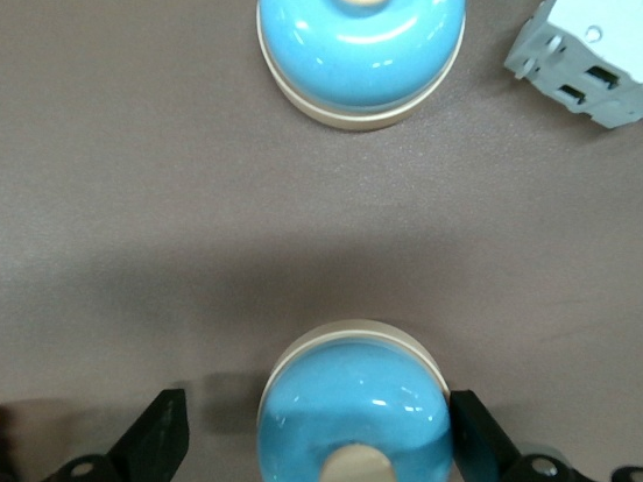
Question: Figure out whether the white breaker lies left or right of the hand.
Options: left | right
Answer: right

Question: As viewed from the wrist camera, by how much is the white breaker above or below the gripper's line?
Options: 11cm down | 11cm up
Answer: 11cm up

